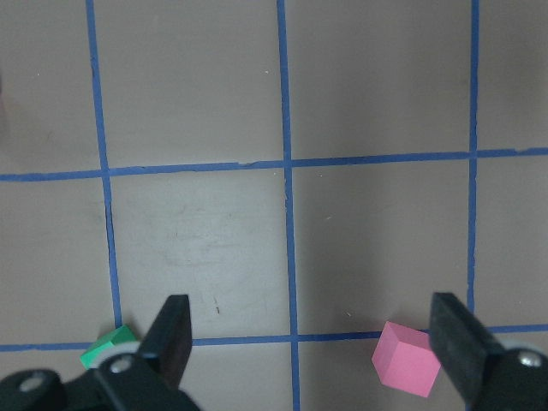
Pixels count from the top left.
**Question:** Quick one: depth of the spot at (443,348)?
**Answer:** 13.2 cm

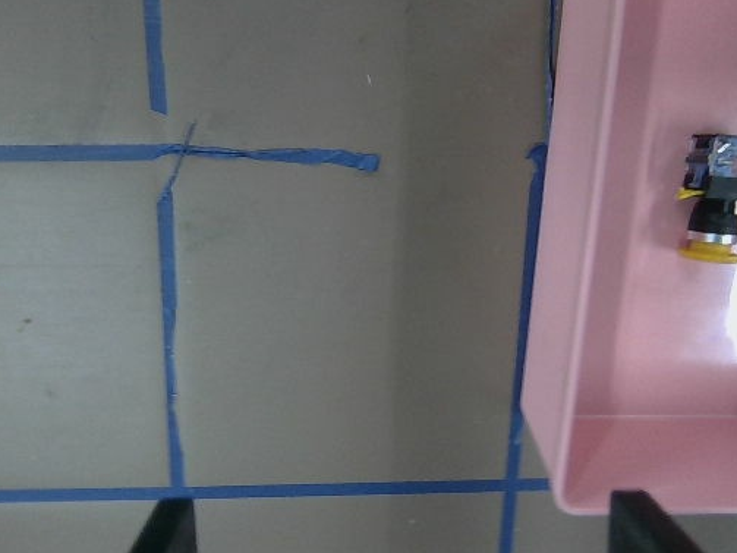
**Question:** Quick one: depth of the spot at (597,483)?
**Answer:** 40.0 cm

